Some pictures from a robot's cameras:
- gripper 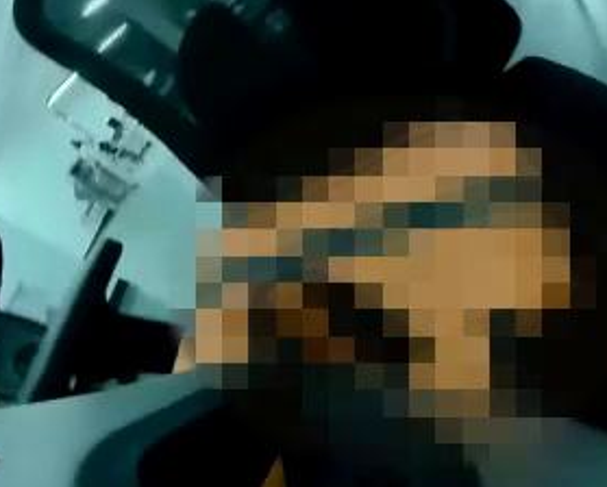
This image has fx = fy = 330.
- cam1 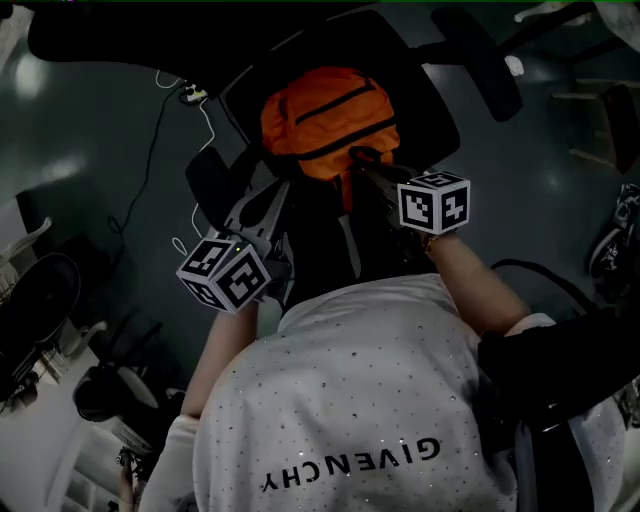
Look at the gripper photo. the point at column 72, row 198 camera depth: 16 ft
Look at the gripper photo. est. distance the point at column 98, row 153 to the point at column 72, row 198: 3 ft
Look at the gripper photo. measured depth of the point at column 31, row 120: 14 ft
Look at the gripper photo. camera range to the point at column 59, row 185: 15 ft
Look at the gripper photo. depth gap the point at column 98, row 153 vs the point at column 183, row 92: 16 ft
